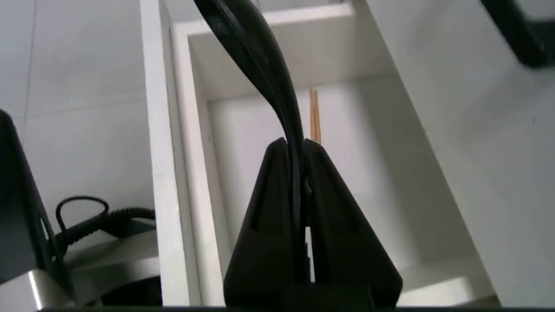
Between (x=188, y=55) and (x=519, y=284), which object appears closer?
(x=519, y=284)

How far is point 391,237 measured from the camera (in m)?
0.369

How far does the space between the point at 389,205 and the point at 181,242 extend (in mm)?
289

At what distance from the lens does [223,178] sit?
394 mm

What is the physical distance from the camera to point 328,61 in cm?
37.9

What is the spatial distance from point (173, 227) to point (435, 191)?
1.154 feet

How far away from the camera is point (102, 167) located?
79.2cm

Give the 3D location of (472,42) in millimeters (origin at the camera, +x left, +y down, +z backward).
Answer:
(-121, -70, -170)

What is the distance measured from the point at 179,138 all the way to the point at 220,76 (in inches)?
5.75

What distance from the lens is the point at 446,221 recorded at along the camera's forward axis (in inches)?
14.80

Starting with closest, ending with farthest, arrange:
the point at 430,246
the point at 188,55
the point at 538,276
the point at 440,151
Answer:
the point at 538,276
the point at 440,151
the point at 188,55
the point at 430,246

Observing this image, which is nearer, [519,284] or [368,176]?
[519,284]

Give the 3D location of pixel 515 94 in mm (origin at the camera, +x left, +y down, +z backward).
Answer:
(-130, -34, -150)

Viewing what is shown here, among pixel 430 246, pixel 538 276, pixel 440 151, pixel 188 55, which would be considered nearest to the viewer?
pixel 538 276

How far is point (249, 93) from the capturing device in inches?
16.60

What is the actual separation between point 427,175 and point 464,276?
19.0cm

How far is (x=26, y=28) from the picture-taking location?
932 millimetres

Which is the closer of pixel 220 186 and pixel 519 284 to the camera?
pixel 519 284

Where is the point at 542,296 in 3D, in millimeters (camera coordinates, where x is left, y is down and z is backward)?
(-149, 78, -156)

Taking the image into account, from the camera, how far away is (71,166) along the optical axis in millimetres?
788

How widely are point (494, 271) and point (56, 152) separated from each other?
987 millimetres

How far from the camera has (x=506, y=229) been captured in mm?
170

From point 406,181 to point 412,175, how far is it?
14 millimetres
